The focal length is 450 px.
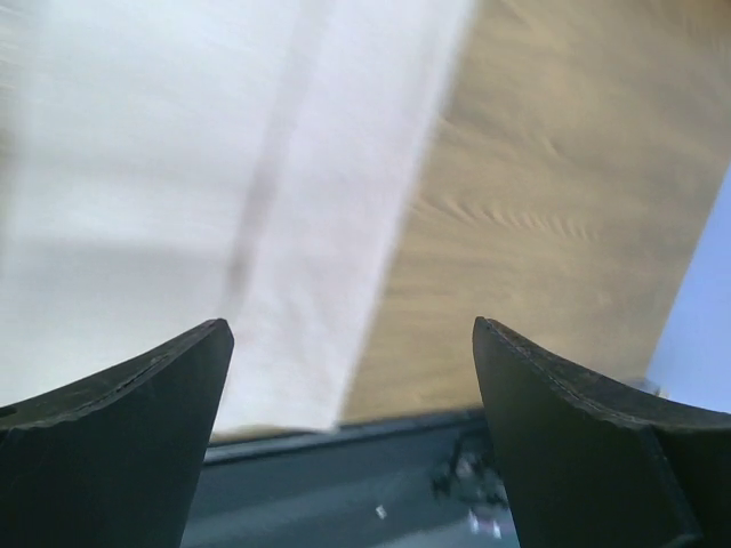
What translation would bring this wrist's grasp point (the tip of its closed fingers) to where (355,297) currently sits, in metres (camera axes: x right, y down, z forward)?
(-0.003, -0.004, 0.163)

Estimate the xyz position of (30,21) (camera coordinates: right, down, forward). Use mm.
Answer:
(-138, -106, 181)

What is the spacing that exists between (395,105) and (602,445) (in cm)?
25.1

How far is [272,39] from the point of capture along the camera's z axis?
23.1 cm

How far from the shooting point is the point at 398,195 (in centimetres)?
30.4

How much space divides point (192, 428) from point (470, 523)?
0.47 m

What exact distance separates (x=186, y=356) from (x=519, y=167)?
31.3cm

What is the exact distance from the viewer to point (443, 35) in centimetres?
28.2

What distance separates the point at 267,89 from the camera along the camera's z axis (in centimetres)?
23.7

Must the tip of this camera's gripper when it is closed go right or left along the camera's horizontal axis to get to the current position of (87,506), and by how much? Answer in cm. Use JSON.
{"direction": "left", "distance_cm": 4.3}

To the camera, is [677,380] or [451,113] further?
[677,380]

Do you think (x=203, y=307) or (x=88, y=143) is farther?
(x=203, y=307)

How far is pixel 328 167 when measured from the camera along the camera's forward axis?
0.27 meters

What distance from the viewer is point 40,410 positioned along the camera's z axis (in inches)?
3.01

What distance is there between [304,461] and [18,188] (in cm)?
24.8

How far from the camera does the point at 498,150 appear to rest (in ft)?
1.11

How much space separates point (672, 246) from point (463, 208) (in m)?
0.36

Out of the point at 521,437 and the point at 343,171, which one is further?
the point at 343,171

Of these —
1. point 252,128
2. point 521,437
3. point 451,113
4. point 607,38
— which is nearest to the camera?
point 521,437

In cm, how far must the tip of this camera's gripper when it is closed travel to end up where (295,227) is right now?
13.7

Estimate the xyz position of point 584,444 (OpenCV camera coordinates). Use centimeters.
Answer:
(3.7, 2.8, 7.7)

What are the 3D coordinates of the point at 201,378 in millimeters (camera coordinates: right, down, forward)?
(-47, 28, 126)

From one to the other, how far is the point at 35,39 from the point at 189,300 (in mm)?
136

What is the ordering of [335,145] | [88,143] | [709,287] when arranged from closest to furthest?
[88,143] < [335,145] < [709,287]

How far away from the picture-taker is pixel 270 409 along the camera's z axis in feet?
1.00

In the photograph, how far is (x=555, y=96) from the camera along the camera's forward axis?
1.155 ft

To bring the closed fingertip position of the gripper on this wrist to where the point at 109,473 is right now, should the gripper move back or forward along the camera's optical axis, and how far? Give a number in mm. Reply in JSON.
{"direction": "back", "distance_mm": 67}
